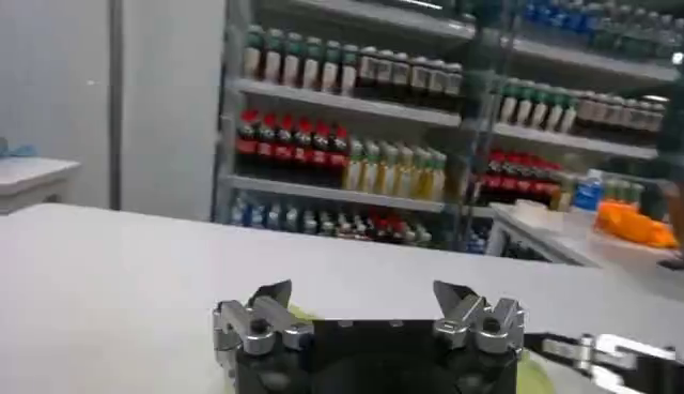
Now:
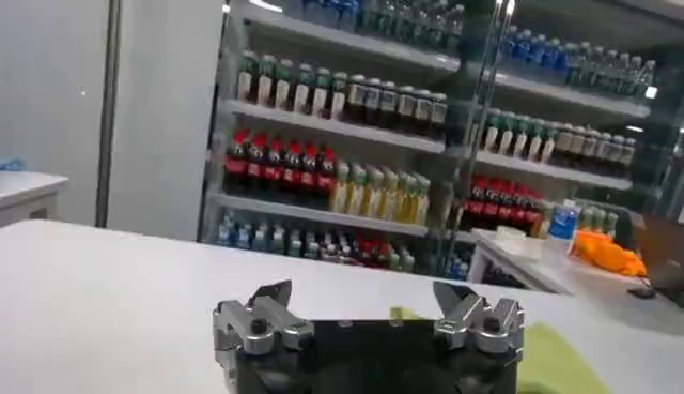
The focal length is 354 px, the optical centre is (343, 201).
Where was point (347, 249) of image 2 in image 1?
[363, 228]
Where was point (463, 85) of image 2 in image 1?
[479, 53]
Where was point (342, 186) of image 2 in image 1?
[355, 164]
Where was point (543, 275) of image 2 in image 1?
[566, 248]
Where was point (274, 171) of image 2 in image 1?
[285, 151]
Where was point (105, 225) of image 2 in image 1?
[119, 208]
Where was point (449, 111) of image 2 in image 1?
[464, 82]
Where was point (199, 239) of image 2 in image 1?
[211, 220]
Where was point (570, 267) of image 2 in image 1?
[593, 239]
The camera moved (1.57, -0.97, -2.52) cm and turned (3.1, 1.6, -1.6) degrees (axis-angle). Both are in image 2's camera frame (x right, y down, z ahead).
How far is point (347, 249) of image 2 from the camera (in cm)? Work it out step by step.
In image 1: (363, 228)
Lens distortion: small
With the camera's turn undone = (363, 228) rotated by (-3.1, -1.6, 1.6) degrees = (352, 248)
Shift in x = 352 - 347 = 5 px, too small to triangulate
Depth by eye: about 147.0 cm
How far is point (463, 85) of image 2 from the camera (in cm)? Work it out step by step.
In image 1: (479, 53)
Lens distortion: small
With the camera's turn undone = (479, 53) rotated by (-3.1, -1.6, 1.6) degrees = (469, 80)
Shift in x = 469 - 463 = 6 px, too small to triangulate
Depth by eye: about 140.8 cm
